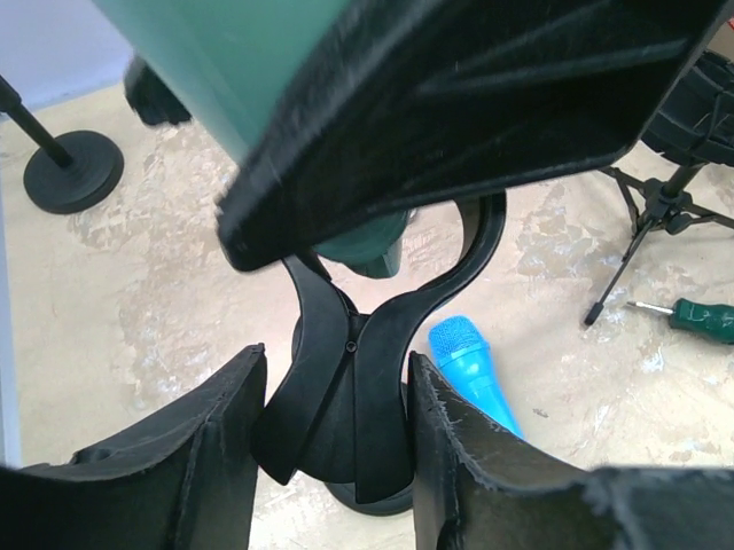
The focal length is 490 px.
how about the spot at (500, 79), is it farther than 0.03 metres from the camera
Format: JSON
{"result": true}
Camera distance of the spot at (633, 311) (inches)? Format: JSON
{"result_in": 17.7}
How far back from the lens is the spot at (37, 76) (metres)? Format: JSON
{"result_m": 0.613}
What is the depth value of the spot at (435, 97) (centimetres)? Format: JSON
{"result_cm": 7.7}
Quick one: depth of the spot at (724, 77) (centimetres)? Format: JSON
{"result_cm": 26.5}
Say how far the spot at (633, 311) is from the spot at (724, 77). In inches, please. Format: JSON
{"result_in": 9.4}
